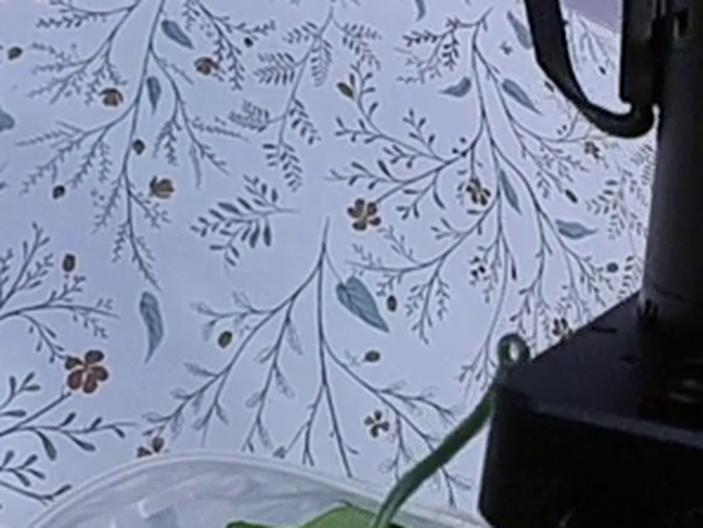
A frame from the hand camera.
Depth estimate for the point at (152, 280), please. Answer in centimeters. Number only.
35.6
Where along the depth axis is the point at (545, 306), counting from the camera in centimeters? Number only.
43.6
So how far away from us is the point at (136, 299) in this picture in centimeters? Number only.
34.9
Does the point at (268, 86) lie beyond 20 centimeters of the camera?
Yes.
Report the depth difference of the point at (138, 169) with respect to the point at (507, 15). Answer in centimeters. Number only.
-15.9
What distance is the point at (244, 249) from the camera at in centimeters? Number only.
38.1
